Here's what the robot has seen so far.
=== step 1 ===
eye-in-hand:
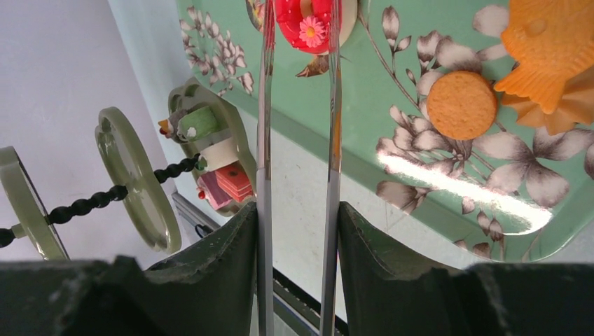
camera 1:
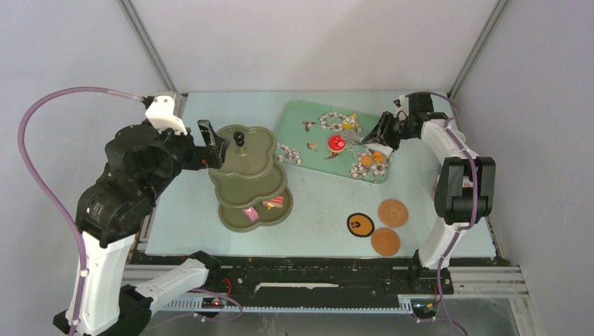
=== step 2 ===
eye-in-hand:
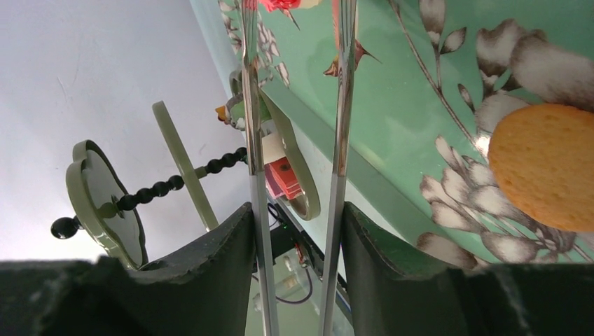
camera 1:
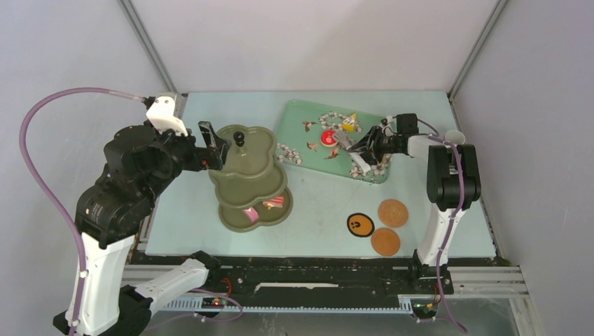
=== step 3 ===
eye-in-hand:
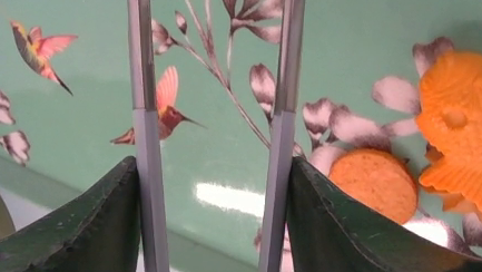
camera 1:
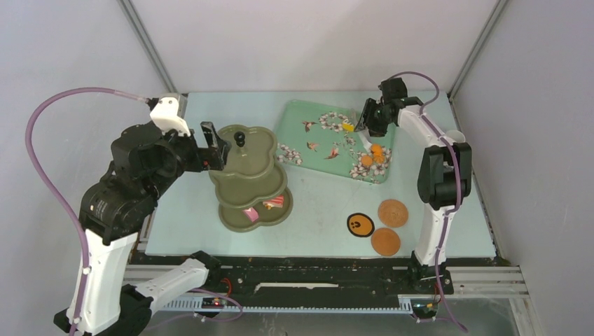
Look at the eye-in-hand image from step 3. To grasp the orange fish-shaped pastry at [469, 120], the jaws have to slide right.
